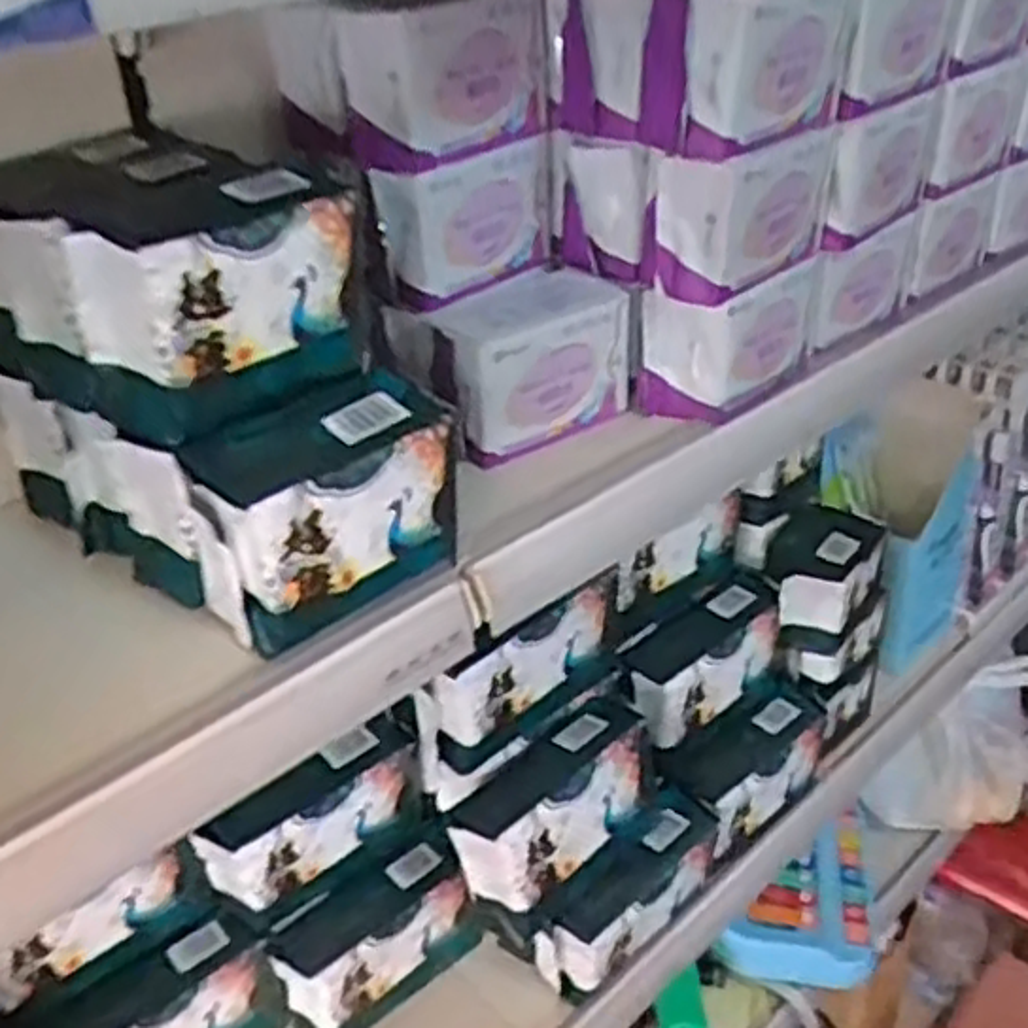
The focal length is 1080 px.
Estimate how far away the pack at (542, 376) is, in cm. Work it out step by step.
Edges: (430, 366), (629, 366)
Actual size ~ 11.6 cm
Size in pixels = 629 - 430 = 199 px
Distance from the camera = focal length * actual size / size in pixels = 1080 * 11.6 / 199 = 63.0 cm
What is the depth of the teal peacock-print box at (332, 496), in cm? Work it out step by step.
Edges: (201, 518), (448, 410)
Actual size ~ 12.1 cm
Size in pixels = sqrt((448 - 201)**2 + (518 - 410)**2) = 270 px
Distance from the camera = focal length * actual size / size in pixels = 1080 * 12.1 / 270 = 48.4 cm
